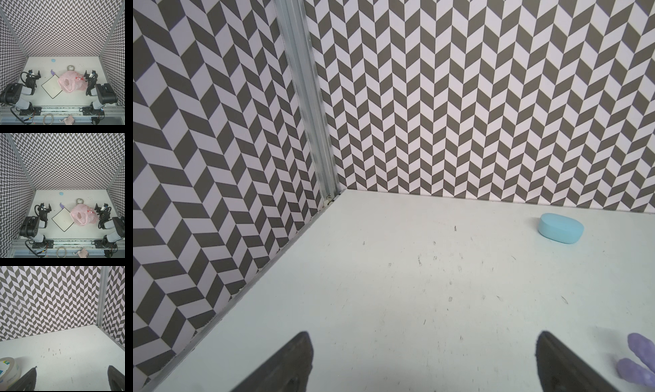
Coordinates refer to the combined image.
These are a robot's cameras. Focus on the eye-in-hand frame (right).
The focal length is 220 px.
Does aligning the hand with the light blue blob at pixel (x=560, y=228) involve moving right?
[a] No
[b] Yes
b
How far does the hand have to reach forward to get level with the light blue blob at pixel (x=560, y=228)?
[a] 42.6 centimeters
[b] 22.6 centimeters
[c] 80.3 centimeters
b
